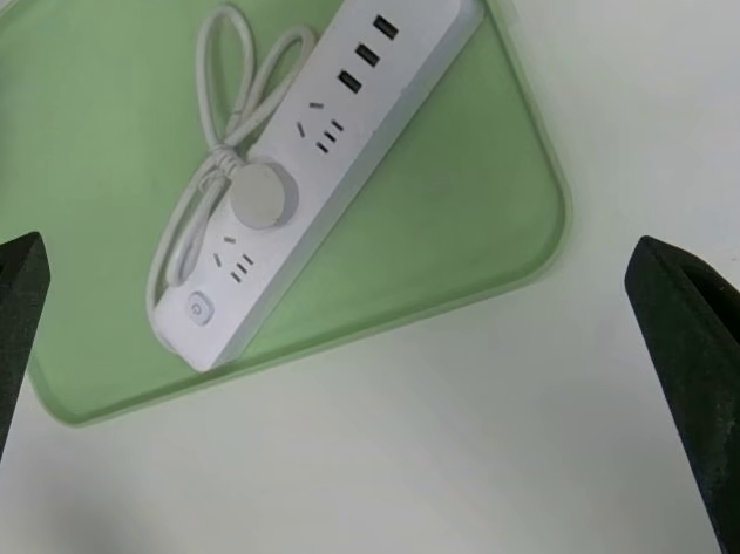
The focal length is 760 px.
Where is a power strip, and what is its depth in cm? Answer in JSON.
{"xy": [400, 28], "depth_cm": 32.7}
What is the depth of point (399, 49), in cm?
33.0
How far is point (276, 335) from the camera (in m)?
0.430
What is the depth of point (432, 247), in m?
0.371
